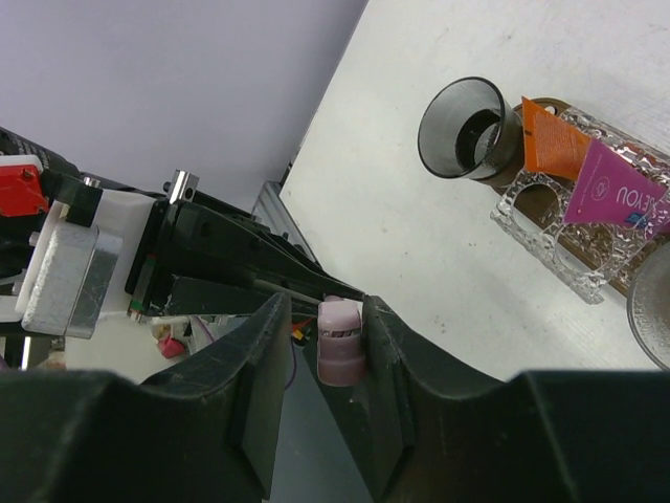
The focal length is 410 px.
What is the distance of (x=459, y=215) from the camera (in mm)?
488

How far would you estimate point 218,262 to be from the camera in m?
0.22

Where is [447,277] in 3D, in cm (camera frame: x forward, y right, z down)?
(49.4, 13.7, 3.2)

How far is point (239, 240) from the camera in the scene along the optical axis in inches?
8.82

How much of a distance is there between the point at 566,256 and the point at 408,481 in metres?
0.28

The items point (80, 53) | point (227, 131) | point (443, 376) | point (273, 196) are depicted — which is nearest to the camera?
point (443, 376)

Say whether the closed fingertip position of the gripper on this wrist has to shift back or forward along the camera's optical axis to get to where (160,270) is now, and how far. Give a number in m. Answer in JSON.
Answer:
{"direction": "forward", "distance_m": 0.055}

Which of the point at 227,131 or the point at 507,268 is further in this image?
the point at 227,131

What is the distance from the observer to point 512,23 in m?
0.45

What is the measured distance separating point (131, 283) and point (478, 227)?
14.72 inches

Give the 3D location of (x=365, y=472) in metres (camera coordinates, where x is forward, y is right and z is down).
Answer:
(0.574, 0.046, 0.311)

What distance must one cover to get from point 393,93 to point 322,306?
52.9 cm

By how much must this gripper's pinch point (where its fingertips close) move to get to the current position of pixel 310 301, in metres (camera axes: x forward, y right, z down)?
(0.101, -0.011, 0.012)

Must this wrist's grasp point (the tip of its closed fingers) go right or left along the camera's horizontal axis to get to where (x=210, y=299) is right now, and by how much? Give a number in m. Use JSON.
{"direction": "left", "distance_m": 0.062}

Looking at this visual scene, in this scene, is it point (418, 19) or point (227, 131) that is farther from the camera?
point (227, 131)

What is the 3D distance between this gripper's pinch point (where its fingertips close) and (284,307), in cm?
2.6

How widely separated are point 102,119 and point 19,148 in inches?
20.86

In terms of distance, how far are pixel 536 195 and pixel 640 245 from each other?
78 mm

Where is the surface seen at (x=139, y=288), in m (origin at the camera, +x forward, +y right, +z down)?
(0.204, -0.096, 0.019)

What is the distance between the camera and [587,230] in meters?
0.28

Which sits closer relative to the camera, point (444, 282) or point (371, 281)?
point (444, 282)

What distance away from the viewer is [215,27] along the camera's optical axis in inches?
25.05

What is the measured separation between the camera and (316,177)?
734 mm

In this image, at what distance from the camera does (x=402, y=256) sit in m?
0.55

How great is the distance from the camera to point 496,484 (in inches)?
1.39

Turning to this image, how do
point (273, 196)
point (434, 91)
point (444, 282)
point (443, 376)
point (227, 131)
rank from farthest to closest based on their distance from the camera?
point (273, 196) → point (227, 131) → point (434, 91) → point (444, 282) → point (443, 376)

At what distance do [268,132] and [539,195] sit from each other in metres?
0.59
